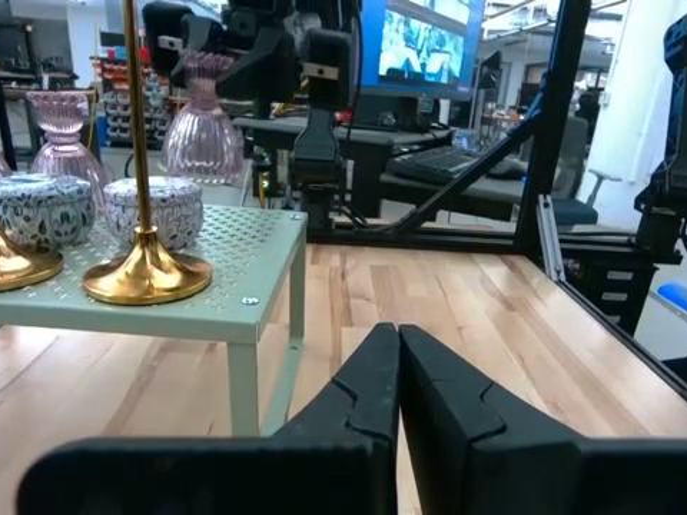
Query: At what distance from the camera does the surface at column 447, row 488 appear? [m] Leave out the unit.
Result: 0.07
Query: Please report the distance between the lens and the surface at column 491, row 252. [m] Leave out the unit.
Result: 0.69
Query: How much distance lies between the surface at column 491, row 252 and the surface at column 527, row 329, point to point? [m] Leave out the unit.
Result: 0.21
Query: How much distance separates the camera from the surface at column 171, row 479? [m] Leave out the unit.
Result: 0.04
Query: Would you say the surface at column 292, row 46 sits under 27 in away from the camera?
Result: Yes
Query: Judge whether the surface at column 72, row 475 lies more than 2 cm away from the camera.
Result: Yes
